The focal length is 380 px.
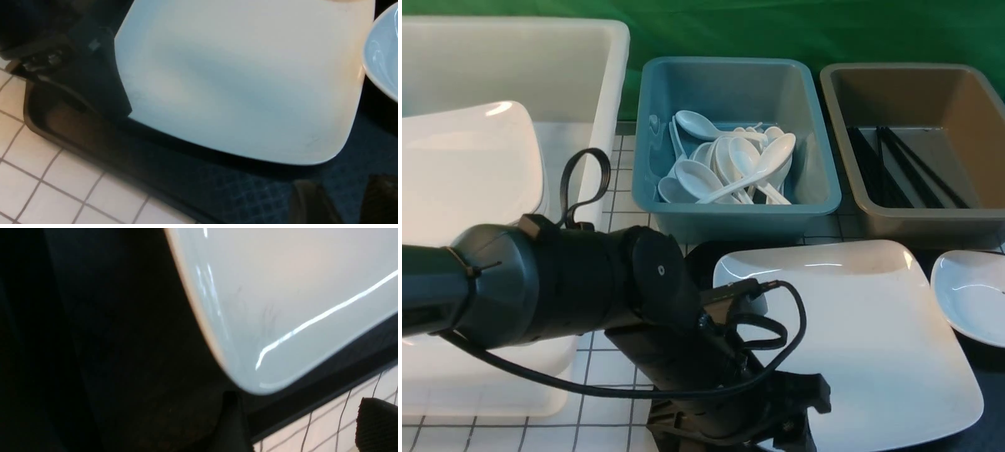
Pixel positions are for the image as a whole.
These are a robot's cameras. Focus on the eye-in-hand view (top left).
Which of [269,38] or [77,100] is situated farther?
[269,38]

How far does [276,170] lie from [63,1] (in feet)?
0.724

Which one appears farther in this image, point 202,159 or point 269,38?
point 269,38

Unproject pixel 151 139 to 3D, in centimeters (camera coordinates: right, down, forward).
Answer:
(-4.5, 2.6, 35.7)

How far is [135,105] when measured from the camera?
37.0cm

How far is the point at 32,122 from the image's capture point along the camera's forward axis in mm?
366

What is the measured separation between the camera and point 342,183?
1.064ft

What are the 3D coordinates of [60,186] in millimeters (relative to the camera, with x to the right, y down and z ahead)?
(-126, 67, 346)

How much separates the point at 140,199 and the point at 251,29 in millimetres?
207

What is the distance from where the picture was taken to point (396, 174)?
32.5 centimetres

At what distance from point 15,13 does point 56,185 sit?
0.541 feet

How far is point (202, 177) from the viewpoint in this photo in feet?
1.106

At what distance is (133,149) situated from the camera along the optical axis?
0.354m

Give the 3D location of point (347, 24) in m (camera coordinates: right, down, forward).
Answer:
(0.154, -0.091, 0.391)

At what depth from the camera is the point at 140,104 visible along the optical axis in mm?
371

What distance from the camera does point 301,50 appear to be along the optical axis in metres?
0.384

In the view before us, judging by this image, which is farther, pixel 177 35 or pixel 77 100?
pixel 177 35

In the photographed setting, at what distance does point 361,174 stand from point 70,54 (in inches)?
10.09

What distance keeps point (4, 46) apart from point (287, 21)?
0.899ft

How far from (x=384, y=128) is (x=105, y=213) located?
0.261m

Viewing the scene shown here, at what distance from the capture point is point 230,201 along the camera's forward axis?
325mm
